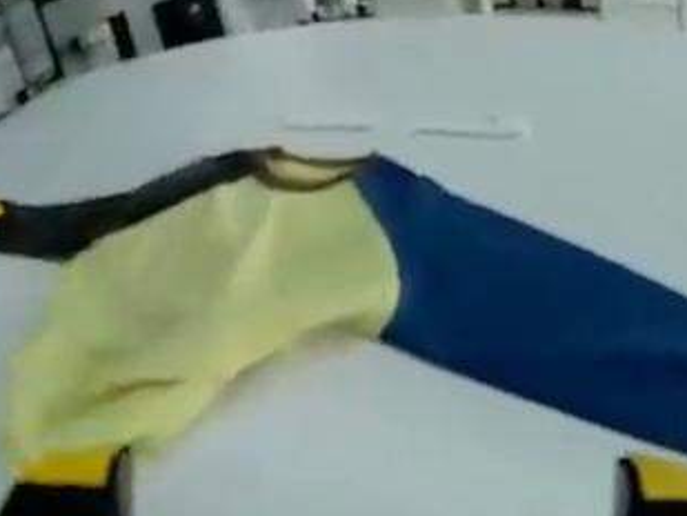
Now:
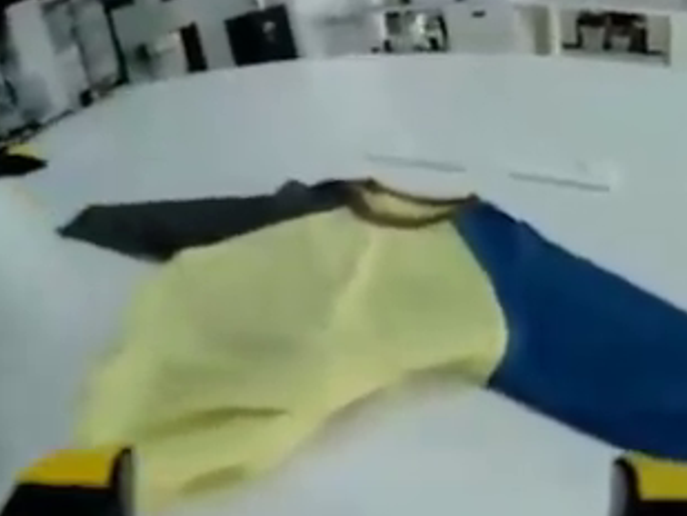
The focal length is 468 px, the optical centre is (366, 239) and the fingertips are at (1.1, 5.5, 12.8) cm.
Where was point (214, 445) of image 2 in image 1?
[117, 417]
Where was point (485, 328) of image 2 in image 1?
[379, 282]
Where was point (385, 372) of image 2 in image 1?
[282, 334]
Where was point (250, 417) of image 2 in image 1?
[150, 387]
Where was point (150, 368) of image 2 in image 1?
[65, 353]
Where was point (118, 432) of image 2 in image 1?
[38, 418]
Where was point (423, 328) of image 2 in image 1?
[320, 287]
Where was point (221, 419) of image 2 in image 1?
[125, 392]
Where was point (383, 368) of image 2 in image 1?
[280, 330]
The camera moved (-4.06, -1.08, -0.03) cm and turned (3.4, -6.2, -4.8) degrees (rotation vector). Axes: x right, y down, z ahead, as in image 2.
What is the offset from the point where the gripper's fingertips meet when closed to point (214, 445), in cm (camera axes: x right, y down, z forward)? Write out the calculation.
Same point in image 1: (117, 417)
Lens distortion: too large to triangulate
Estimated depth ≈ 25.4 cm
Right of the camera ≈ -9.3 cm
Down from the camera ≈ 12.5 cm
Offset = (right, down, depth) − fingertips = (-9.3, 12.5, 25.4) − (1.1, 5.5, 12.8) = (-10.4, 7.0, 12.6) cm
If I closed now, would that point be between the fingertips? no
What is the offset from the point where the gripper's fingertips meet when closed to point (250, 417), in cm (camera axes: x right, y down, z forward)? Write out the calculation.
Same point in image 1: (150, 387)
Lens distortion: too large to triangulate
Estimated depth ≈ 25.8 cm
Right of the camera ≈ -6.9 cm
Down from the camera ≈ 10.5 cm
Offset = (right, down, depth) − fingertips = (-6.9, 10.5, 25.8) − (1.1, 5.5, 12.8) = (-8.0, 5.0, 13.0) cm
If I closed now, would that point be between the fingertips? no
